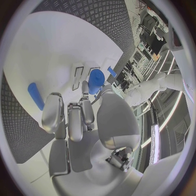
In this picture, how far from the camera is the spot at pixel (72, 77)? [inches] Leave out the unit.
4.2
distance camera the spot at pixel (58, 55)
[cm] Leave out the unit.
6.1
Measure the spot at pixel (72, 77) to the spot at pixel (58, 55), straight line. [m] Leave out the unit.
0.049
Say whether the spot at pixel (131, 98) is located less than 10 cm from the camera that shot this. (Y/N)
N
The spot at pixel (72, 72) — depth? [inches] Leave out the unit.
4.0
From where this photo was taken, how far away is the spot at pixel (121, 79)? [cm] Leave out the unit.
176.1
